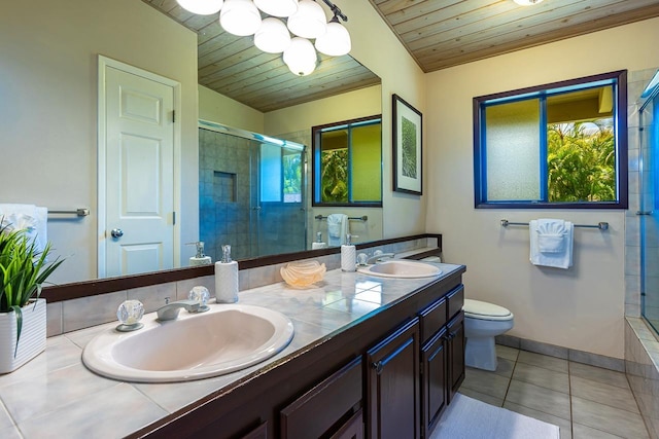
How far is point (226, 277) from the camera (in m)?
1.098
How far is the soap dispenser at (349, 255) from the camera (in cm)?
174.9
